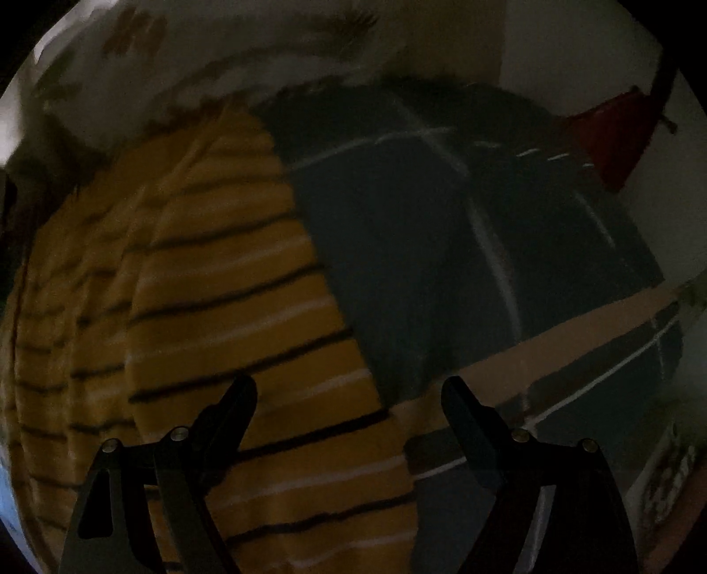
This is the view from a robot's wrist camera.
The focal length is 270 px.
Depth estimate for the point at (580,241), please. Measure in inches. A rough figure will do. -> 6
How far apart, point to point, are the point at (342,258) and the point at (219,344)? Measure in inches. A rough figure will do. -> 3
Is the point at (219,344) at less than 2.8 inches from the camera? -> no
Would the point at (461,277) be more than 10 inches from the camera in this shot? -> no
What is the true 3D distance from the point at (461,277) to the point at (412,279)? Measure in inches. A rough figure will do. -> 1
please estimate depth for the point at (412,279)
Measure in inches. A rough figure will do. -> 5
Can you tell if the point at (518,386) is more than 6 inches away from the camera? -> no
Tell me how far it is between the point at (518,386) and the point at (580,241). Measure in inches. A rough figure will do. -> 5
